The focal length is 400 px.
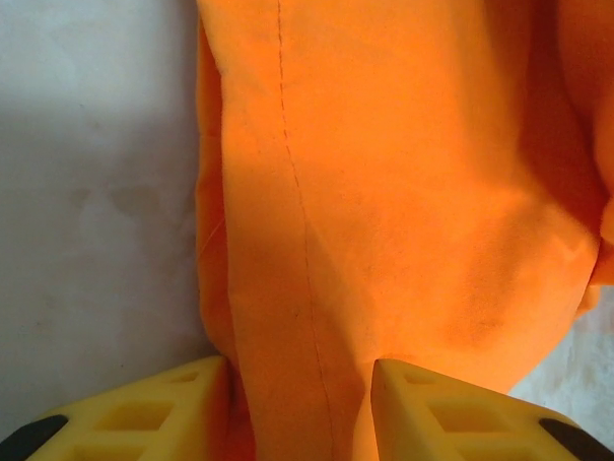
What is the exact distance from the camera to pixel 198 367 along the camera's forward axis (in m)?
0.083

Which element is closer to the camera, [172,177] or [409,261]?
[172,177]

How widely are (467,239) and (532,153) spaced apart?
5.5cm

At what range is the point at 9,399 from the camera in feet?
0.229

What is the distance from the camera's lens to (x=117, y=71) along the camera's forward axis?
0.269 ft

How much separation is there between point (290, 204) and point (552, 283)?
133 mm

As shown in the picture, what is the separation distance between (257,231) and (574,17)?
0.524ft

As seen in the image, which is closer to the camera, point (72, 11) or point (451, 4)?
point (72, 11)

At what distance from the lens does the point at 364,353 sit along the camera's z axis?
0.099 metres

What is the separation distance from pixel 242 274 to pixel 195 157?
0.107 ft

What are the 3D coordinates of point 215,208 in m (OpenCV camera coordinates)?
(-0.020, -0.005, 0.088)

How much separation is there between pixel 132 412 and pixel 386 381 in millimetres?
49

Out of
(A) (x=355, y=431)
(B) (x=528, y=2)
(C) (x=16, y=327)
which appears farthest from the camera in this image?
(B) (x=528, y=2)

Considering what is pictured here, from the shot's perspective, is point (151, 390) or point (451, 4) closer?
point (151, 390)

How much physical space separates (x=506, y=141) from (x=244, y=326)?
12.8 cm

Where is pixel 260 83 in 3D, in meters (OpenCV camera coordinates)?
(-0.010, -0.032, 0.086)

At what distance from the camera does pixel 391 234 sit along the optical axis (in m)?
0.115

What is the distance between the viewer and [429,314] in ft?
0.408

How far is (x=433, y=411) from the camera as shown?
2.75 inches

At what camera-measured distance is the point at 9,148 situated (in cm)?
7.0

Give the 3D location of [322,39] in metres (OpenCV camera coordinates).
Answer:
(0.004, -0.048, 0.099)

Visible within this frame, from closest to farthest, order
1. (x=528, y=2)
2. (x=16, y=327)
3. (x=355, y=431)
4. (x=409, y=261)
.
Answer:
(x=16, y=327) < (x=355, y=431) < (x=409, y=261) < (x=528, y=2)

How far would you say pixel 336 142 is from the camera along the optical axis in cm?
10.3
